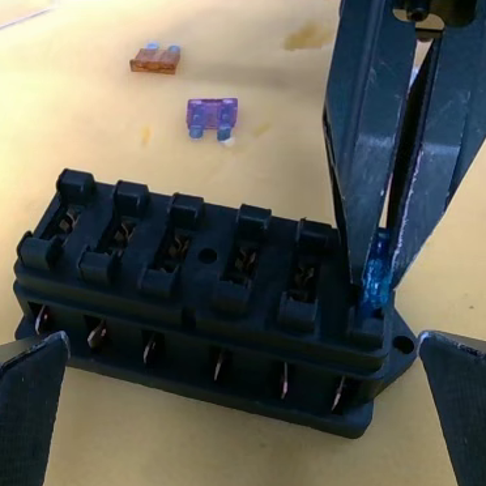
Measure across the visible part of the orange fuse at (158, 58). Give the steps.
Real size ≈ 2.0 cm
Endpoints: (135, 56), (179, 60)
Apparent size = √((179 − 135)² + (60 − 56)²) = 44 px
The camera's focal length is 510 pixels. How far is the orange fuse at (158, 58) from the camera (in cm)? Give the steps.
Depth = focal length × real size / apparent size = 510 × 2.0 / 44 = 23.2 cm
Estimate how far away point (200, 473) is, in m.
0.13
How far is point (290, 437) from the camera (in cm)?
13.4
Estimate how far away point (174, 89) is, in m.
0.22
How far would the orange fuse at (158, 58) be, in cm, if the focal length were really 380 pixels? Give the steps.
Depth = focal length × real size / apparent size = 380 × 2.0 / 44 = 17.3 cm
